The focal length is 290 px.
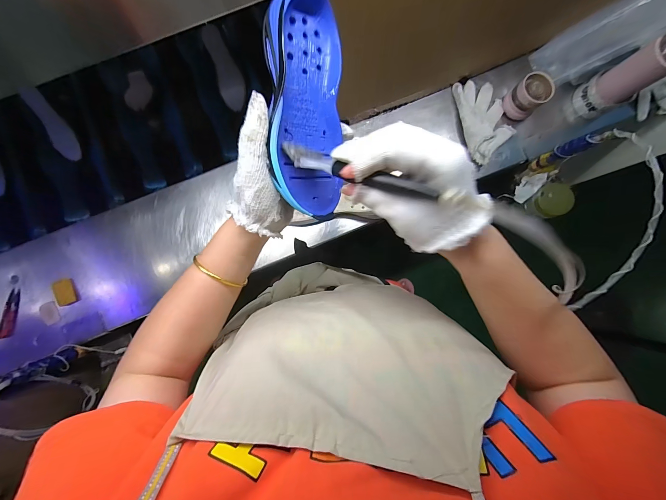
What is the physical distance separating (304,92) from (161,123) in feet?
1.921

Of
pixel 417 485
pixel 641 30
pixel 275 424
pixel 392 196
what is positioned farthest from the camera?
pixel 641 30

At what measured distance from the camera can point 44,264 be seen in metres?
0.628

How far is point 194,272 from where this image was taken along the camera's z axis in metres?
0.304

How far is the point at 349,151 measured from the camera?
9.38 inches

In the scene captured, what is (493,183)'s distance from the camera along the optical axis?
72.6 centimetres

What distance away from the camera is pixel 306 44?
0.268 metres

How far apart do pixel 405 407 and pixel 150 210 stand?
646 millimetres

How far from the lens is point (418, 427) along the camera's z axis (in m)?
0.186

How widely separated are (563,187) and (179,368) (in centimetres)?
86.5

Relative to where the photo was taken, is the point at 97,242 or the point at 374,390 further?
the point at 97,242

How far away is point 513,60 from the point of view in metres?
0.656

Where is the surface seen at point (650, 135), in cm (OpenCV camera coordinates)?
(80.9, -29.1, 74.1)

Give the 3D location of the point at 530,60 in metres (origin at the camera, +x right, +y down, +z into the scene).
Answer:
(0.421, -0.405, 0.621)

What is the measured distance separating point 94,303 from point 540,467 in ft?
2.533

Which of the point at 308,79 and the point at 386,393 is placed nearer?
the point at 386,393

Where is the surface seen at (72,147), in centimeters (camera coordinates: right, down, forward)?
(-60.0, -23.6, 67.0)

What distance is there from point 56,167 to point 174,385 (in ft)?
2.323

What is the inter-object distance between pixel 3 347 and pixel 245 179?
0.754m

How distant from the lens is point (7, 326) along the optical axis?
613 mm

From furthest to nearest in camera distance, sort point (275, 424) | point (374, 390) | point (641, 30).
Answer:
point (641, 30)
point (374, 390)
point (275, 424)

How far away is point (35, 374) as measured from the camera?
0.509 meters

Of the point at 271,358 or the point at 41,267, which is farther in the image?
the point at 41,267
